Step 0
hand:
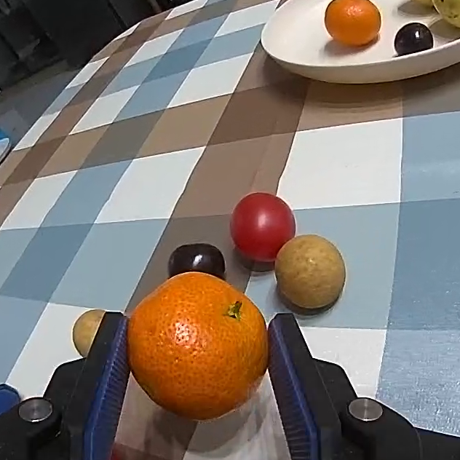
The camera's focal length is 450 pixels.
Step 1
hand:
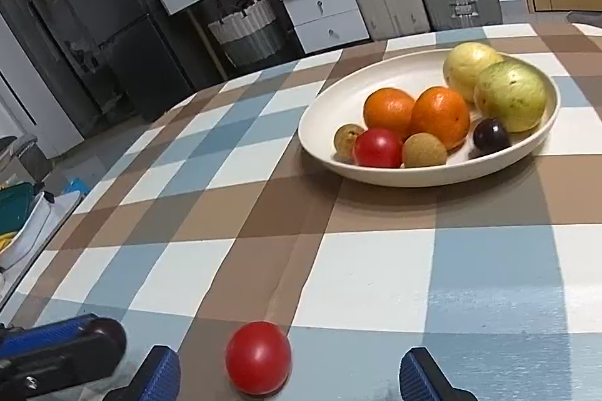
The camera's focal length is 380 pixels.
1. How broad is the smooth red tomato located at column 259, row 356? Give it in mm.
about 29 millimeters
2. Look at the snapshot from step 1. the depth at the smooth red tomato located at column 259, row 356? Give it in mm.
about 151 millimeters
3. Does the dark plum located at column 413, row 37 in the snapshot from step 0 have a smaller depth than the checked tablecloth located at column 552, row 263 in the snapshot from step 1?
no
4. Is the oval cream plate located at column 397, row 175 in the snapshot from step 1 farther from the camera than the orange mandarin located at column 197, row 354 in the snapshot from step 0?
yes
